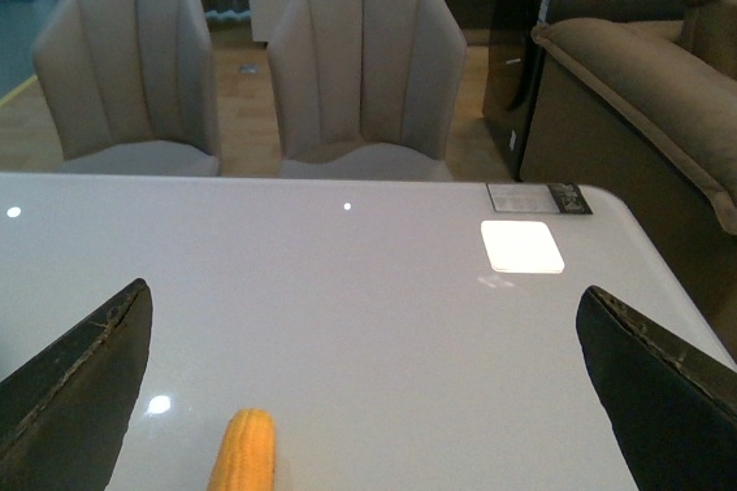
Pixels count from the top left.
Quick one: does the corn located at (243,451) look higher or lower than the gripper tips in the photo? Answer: Lower
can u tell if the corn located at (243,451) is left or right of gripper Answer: Left
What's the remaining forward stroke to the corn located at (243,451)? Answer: 15 cm
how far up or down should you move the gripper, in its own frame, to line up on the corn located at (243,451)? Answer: 28 cm down
